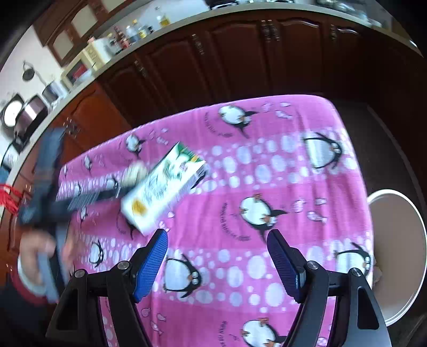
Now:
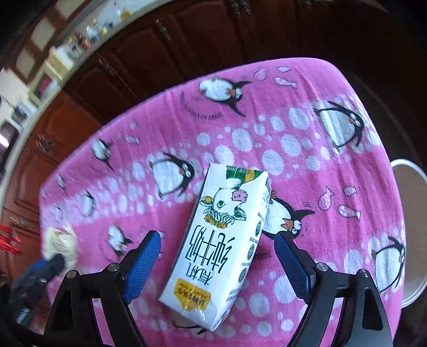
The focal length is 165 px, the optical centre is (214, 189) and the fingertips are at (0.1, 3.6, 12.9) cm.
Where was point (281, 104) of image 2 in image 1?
[277, 132]
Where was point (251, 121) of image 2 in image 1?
[253, 142]
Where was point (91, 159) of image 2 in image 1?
[123, 149]
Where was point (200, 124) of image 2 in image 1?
[216, 139]
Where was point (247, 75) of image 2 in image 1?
[256, 106]
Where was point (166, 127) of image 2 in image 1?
[190, 136]
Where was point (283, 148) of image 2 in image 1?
[272, 164]
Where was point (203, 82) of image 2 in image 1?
[223, 107]
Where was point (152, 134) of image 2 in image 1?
[178, 139]
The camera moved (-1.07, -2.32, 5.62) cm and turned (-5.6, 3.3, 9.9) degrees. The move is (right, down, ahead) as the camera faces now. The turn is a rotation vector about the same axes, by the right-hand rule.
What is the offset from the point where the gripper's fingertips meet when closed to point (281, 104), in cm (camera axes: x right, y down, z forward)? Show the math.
Match in image 1: (277, 132)
Lens distortion: too large to triangulate
Depth by eye ≈ 13.9 cm
Right of the camera ≈ 6.7 cm
Down from the camera ≈ -8.5 cm
Offset = (right, down, depth) - fingertips = (6.7, -8.5, 13.9) - (0.1, 3.6, 12.9) = (6.6, -12.1, 1.0) cm
Would closing now pinch that exact spot? no
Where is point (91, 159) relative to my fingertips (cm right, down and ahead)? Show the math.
Match in image 1: (123, 149)
Lens distortion: too large to triangulate
Depth by eye ≈ 21.3 cm
Right of the camera ≈ -20.3 cm
Down from the camera ≈ -5.0 cm
Offset = (right, down, depth) - fingertips = (-20.3, -5.0, 21.3) - (0.1, 3.6, 12.9) = (-20.4, -8.6, 8.4) cm
Would closing now pinch that exact spot? no
